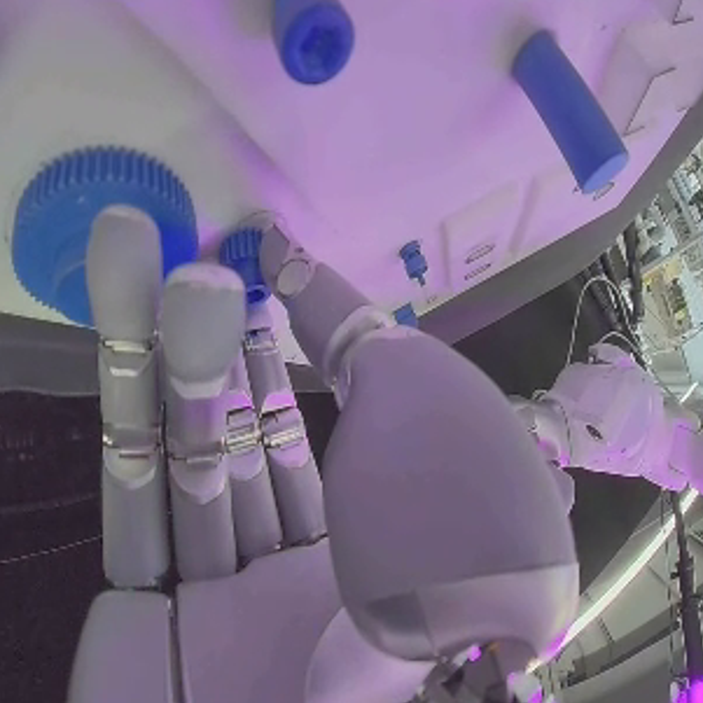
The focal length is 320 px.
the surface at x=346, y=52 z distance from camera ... 0.044 metres
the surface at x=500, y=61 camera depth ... 0.072 metres
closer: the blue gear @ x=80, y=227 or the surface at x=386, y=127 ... the blue gear @ x=80, y=227
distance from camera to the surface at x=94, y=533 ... 0.472 metres
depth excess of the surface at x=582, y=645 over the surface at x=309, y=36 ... 1.775 metres
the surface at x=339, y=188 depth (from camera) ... 0.103 metres
